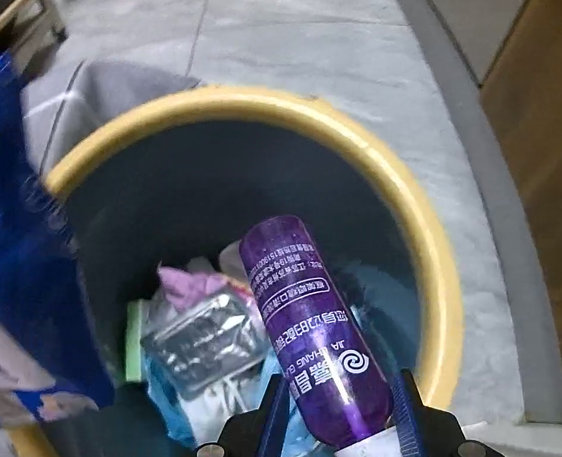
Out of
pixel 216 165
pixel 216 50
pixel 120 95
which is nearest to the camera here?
pixel 216 165

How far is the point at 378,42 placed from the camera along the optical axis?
2.130 ft

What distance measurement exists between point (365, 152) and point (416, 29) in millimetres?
628

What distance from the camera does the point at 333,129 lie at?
7.83 inches

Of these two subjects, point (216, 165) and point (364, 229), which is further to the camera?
point (216, 165)

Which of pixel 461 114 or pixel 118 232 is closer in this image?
pixel 118 232

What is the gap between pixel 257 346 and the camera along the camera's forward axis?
280mm

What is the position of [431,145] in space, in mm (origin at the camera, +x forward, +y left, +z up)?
(525, -225, 137)

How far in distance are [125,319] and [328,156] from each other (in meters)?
0.22

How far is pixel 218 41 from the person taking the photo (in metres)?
0.67

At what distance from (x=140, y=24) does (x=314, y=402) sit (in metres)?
0.92

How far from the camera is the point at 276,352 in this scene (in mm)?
121

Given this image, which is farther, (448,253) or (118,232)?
(118,232)

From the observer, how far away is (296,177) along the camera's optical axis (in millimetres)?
242

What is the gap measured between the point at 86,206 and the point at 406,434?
227 mm

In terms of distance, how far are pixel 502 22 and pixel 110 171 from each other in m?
0.45

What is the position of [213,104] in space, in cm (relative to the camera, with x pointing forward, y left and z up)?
(21.3, 4.3, 7.7)

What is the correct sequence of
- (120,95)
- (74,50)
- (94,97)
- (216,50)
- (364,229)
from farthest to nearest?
(74,50) → (216,50) → (120,95) → (94,97) → (364,229)

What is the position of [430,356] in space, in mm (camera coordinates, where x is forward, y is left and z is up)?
(145, -66, -56)

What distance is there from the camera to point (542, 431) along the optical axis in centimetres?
22.5

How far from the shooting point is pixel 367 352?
0.374 ft

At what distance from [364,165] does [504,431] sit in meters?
0.32

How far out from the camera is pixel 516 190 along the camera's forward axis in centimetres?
37.4
